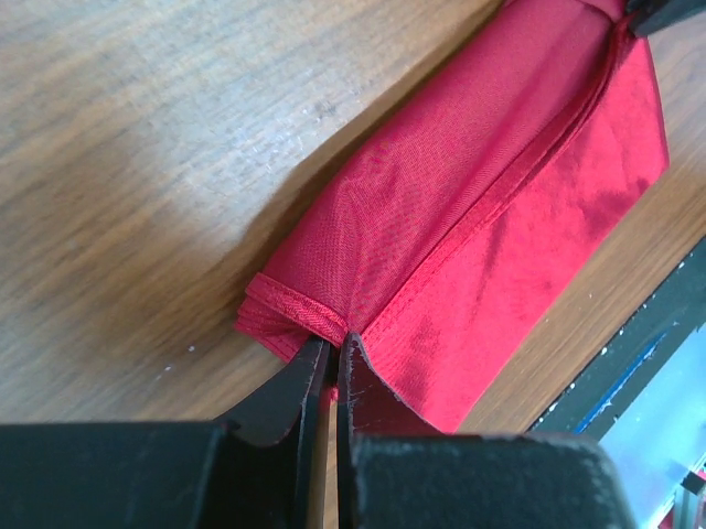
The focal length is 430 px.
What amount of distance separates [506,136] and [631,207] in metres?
0.16

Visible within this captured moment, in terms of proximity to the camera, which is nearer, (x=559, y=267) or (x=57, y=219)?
(x=57, y=219)

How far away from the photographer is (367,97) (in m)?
0.15

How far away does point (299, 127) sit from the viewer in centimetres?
14.3

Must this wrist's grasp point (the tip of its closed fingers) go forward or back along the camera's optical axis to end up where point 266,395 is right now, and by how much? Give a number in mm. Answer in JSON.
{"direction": "back", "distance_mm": 60}

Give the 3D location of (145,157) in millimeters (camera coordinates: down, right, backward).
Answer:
(-32, -61, -121)

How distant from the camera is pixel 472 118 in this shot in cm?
17.1

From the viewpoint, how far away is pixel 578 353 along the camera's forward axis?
32.5 cm

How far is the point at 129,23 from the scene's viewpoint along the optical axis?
10.9cm

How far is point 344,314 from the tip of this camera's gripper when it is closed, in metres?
0.01

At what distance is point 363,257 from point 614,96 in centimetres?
16.8

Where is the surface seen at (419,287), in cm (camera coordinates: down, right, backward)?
(0.8, 2.6, -18.5)

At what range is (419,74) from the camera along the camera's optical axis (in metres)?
0.16

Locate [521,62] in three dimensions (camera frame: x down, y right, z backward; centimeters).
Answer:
(-8.6, 6.7, -17.8)

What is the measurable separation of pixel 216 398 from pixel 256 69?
11.7 centimetres

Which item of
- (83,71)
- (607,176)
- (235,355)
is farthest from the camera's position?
(607,176)

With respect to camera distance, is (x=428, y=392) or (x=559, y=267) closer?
(x=428, y=392)

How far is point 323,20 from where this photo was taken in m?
0.14

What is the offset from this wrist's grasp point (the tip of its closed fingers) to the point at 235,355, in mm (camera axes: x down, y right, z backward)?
(8, -38, -12)

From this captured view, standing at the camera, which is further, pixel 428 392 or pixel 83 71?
pixel 428 392

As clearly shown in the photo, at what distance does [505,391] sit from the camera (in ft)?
0.93

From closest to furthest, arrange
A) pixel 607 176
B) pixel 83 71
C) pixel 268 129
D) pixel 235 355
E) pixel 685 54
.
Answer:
pixel 83 71
pixel 268 129
pixel 235 355
pixel 607 176
pixel 685 54

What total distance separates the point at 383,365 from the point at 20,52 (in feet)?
0.52

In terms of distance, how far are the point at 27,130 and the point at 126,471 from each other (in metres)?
0.11

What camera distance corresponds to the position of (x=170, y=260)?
0.14 metres

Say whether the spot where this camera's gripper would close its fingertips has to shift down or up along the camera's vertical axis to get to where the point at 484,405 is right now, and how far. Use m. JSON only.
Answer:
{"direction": "down", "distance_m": 0.063}

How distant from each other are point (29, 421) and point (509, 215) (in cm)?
20.3
